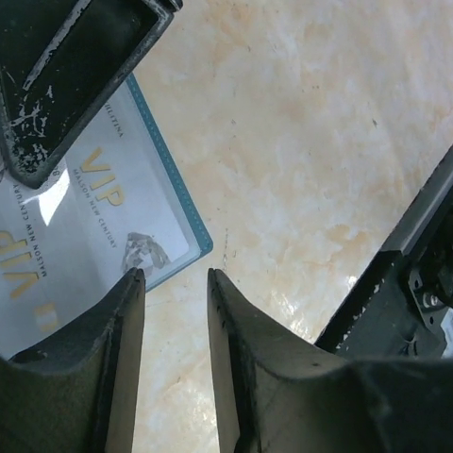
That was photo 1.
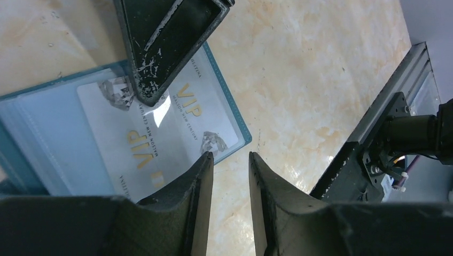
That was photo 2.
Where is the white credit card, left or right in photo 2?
Left
